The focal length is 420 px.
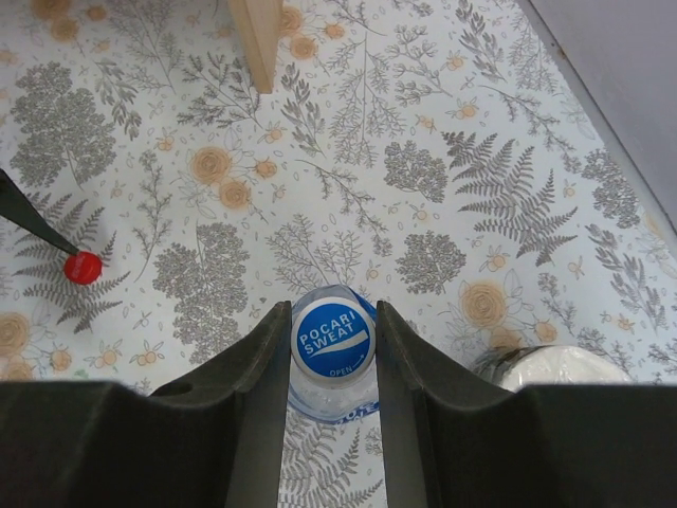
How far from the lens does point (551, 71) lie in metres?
0.423

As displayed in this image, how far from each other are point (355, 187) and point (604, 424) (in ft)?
1.224

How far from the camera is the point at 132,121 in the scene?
0.420m

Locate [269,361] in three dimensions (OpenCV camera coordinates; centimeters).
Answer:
(-1.5, 2.2, 9.0)

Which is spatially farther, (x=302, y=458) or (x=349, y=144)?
(x=349, y=144)

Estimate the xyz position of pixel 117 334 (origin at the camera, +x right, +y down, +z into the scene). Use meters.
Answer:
(-0.197, 0.068, 0.368)

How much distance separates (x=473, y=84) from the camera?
422 millimetres

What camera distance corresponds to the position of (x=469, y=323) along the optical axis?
0.363 m

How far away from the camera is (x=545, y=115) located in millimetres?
411

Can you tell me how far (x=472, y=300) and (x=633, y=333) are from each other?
0.141 meters

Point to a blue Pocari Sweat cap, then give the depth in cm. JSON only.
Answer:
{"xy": [332, 341], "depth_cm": 12.6}

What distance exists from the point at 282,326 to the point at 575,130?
40.7 cm

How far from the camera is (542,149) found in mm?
402

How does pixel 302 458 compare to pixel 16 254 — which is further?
pixel 16 254

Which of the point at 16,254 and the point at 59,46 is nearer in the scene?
the point at 16,254

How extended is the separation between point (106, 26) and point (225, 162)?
0.219 metres

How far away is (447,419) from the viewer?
0.033 meters

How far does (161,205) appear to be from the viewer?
1.301ft
